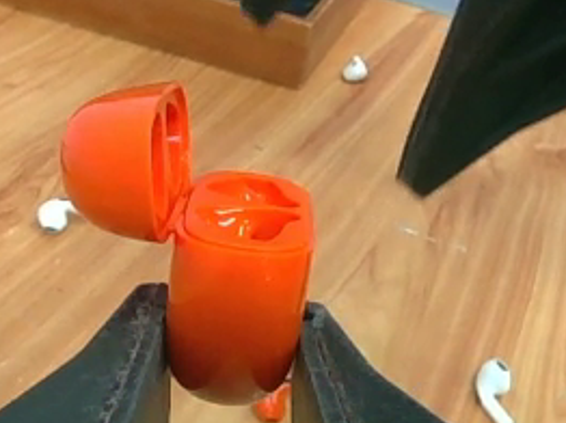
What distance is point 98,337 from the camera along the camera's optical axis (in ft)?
0.394

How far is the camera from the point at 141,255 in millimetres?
422

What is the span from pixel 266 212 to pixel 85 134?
0.028 m

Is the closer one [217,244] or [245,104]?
[217,244]

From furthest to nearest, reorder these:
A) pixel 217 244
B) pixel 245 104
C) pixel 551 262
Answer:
pixel 245 104 > pixel 551 262 > pixel 217 244

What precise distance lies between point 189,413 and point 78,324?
6.9 cm

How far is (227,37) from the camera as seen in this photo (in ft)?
1.867

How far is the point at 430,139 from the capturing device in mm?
201

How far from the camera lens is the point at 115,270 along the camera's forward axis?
0.410 m

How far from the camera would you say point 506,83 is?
0.198 metres

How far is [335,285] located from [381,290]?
0.075ft

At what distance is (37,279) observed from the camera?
39.8cm

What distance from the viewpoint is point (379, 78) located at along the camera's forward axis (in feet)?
1.976

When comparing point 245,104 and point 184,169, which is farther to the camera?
point 245,104

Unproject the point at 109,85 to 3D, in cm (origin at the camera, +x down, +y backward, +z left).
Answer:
(-8.2, -54.6, 11.4)

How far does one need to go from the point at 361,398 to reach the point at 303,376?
0.017 metres

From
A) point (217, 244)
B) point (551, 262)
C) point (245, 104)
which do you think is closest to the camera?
point (217, 244)

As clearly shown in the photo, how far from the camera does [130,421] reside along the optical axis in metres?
0.089

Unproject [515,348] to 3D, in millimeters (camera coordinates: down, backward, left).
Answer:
(65, -408, -110)

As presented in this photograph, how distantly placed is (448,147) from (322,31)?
0.398m

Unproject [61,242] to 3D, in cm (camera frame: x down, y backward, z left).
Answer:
(1.6, -42.0, 11.2)

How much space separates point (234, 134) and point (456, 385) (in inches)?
8.41
